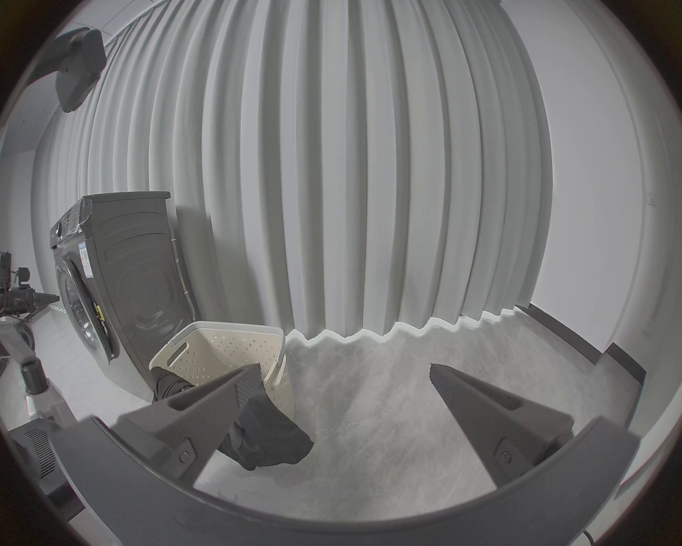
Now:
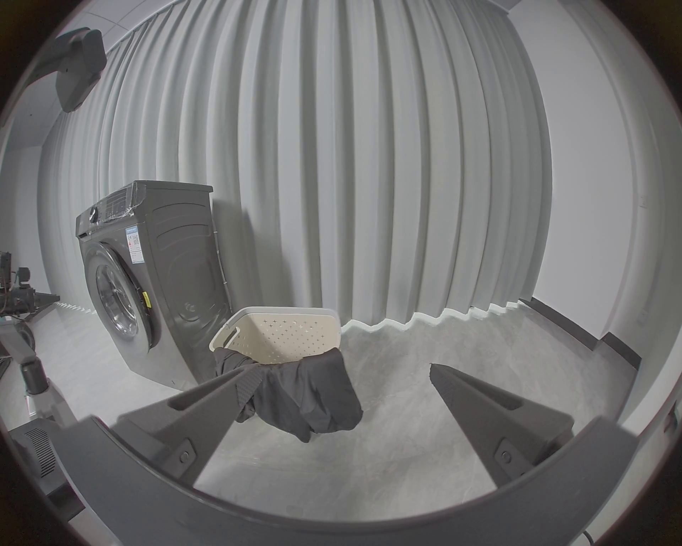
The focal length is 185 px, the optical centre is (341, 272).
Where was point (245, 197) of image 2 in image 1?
[208, 201]
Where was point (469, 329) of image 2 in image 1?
[457, 342]
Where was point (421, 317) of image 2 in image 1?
[403, 327]
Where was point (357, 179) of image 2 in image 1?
[323, 176]
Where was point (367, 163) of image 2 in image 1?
[334, 157]
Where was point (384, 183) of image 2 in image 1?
[354, 179]
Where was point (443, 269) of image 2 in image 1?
[426, 275]
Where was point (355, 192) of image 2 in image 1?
[322, 191]
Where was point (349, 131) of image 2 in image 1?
[314, 123]
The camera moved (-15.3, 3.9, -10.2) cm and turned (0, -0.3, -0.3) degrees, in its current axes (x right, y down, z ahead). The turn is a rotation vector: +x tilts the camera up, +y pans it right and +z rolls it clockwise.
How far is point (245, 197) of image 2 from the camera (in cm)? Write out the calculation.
Match in image 1: (208, 201)
Lens distortion: too large to triangulate
Depth by eye ≈ 85.2 cm
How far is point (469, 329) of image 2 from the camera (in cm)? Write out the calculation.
Match in image 1: (457, 342)
Lens distortion: too large to triangulate
Depth by eye ≈ 100.5 cm
